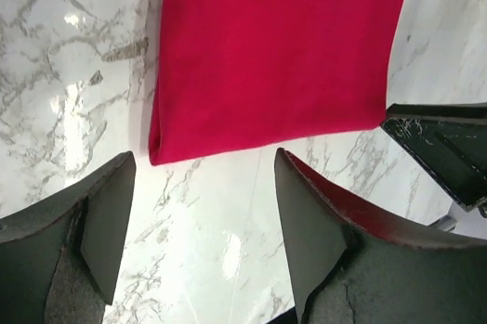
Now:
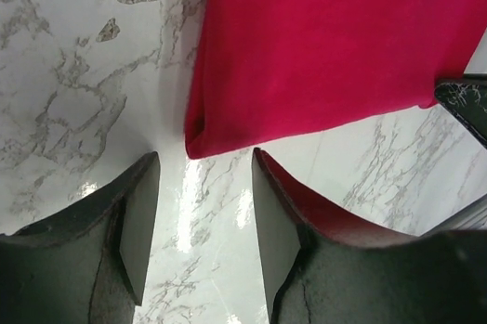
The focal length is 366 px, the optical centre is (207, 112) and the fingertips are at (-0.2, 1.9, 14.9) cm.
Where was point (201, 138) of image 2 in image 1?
[159, 152]
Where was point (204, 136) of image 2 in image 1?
[161, 150]
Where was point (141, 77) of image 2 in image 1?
[117, 108]
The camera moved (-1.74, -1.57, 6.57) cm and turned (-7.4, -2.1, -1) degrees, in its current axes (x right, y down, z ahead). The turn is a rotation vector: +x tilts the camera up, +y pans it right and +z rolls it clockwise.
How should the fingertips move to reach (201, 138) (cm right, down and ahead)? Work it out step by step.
Same point in image 1: (159, 152)
Lens distortion: small
With the camera's turn undone = (159, 152) rotated by (7.4, 2.1, 1) degrees = (173, 104)
Disparity in y = 104 - 138 = -34 px
Pixels from centre = 104 - 112 = -8 px
Depth = (focal length · move down - pixels from centre · move ahead) / disparity = (366 · (-1.57) - (-8) · 6.57) / (-34) = (-574.62 - (-52.56)) / (-34) = -522.06 / (-34) = 15.4 cm
Right of the camera = (x - centre x) · depth / focal length = (201 - 207) · 15.4 / 366 = -0.3 cm
Down from the camera = (y - centre y) · depth / focal length = (138 - 112) · 15.4 / 366 = 1.1 cm
Offset = (right, down, depth) - fingertips = (-0.3, 1.1, 15.4) - (-0.2, 1.9, 14.9) = (-0.1, -0.8, 0.5) cm
Would the fingertips close on that exact spot? maybe
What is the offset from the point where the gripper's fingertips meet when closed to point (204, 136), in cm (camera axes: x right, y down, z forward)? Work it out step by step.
Same point in image 1: (161, 150)
Lens distortion: small
With the camera's turn undone = (161, 150) rotated by (7.4, 2.1, 1) degrees = (175, 102)
Disparity in y = 102 - 136 = -34 px
Pixels from centre = 102 - 112 = -10 px
Depth = (focal length · move down - pixels from centre · move ahead) / disparity = (366 · (-1.57) - (-10) · 6.57) / (-34) = (-574.62 - (-65.7)) / (-34) = -508.92 / (-34) = 15.0 cm
Right of the camera = (x - centre x) · depth / focal length = (204 - 207) · 15.0 / 366 = -0.1 cm
Down from the camera = (y - centre y) · depth / focal length = (136 - 112) · 15.0 / 366 = 1.0 cm
Offset = (right, down, depth) - fingertips = (-0.1, 1.0, 15.0) - (-0.2, 1.9, 14.9) = (0.1, -0.9, 0.1) cm
Would the fingertips close on that exact spot? maybe
